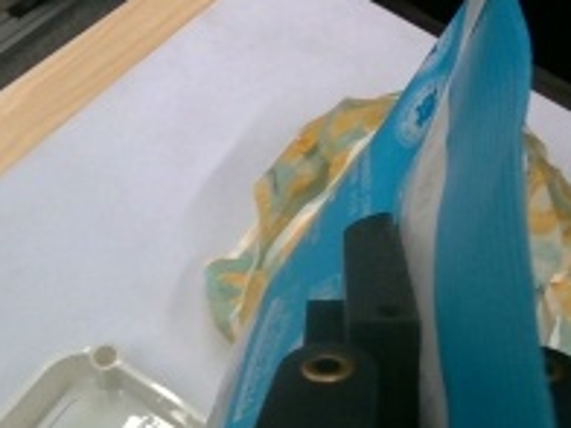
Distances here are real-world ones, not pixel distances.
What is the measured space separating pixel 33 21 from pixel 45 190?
114.4 cm

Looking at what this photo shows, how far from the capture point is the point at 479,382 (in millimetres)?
68

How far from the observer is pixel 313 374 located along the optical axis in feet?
0.23

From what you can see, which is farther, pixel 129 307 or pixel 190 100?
pixel 190 100

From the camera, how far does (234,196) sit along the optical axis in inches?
18.96

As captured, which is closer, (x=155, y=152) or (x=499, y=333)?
(x=499, y=333)

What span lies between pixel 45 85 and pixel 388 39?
30.9cm

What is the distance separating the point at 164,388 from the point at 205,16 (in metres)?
0.35

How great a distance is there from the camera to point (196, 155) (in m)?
0.50

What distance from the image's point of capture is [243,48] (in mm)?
568

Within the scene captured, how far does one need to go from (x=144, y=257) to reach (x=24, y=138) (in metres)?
0.14

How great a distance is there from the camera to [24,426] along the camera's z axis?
362 millimetres

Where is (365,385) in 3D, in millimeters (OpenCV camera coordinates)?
(9, 19, 68)

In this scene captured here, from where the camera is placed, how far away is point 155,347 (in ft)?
1.34

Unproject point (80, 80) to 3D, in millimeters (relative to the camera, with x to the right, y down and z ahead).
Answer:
(-166, -109, 534)

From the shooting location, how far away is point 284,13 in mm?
601

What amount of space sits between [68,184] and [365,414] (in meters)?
0.44

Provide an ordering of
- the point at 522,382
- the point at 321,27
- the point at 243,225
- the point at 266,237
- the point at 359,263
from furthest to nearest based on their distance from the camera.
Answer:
the point at 321,27
the point at 243,225
the point at 266,237
the point at 359,263
the point at 522,382

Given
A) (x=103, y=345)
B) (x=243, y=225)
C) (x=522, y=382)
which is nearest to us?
(x=522, y=382)

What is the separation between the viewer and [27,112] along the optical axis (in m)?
0.51

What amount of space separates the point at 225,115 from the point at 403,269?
44.3cm

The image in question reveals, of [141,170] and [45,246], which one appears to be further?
[141,170]

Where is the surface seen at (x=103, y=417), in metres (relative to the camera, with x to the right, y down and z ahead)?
(-0.107, 0.121, 0.380)
